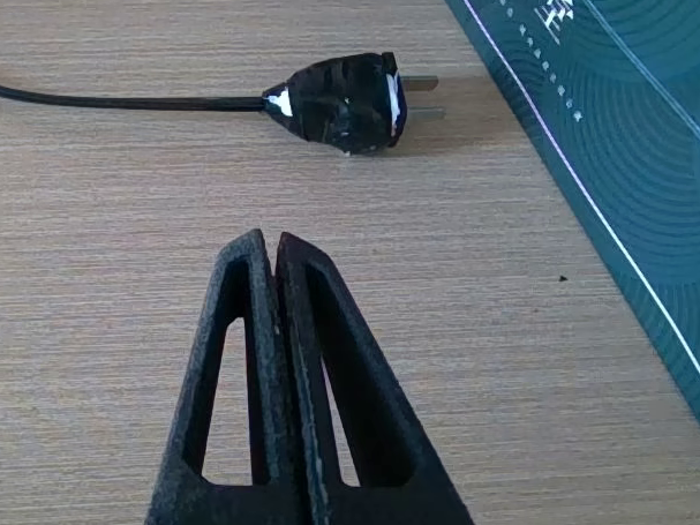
Question: Can you estimate how far the black two-pin plug at pixel x=350, y=103 is from the point at x=418, y=17?
Answer: 72 mm.

Question: Can you estimate how far the point at x=65, y=82 is from the point at x=64, y=62?
Answer: 9 mm.

Question: Can you estimate how far the point at x=594, y=350 is from the point at x=277, y=204?
Answer: 116 mm.

Question: Can you estimate how far the point at x=220, y=82 is from the point at x=20, y=158?
Answer: 79 mm.

Question: camera to the black two-pin plug at pixel x=350, y=103 distance pls
Answer: 260 mm.

Question: Need the closer of the point at x=64, y=62 and the point at x=418, y=17 to the camera.
Answer: The point at x=64, y=62.

Question: how far away is the point at x=594, y=350 from the camera in this shot
Answer: 265 mm.

